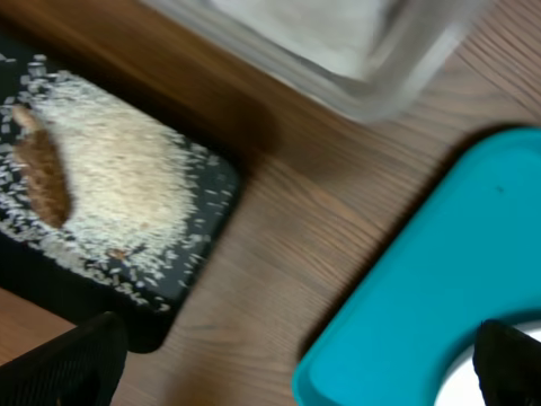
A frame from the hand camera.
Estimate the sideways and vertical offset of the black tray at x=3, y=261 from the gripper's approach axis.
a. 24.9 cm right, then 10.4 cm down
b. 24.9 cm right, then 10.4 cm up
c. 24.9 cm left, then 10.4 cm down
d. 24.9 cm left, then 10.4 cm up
c.
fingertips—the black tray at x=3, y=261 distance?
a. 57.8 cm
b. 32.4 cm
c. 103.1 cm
b.
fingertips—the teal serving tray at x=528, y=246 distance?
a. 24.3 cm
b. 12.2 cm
a.
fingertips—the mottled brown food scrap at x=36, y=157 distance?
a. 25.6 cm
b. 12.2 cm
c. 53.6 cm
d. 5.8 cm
a.
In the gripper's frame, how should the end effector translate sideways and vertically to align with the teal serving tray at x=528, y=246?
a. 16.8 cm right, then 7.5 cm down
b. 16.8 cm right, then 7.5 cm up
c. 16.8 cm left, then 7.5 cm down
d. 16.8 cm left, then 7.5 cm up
a.
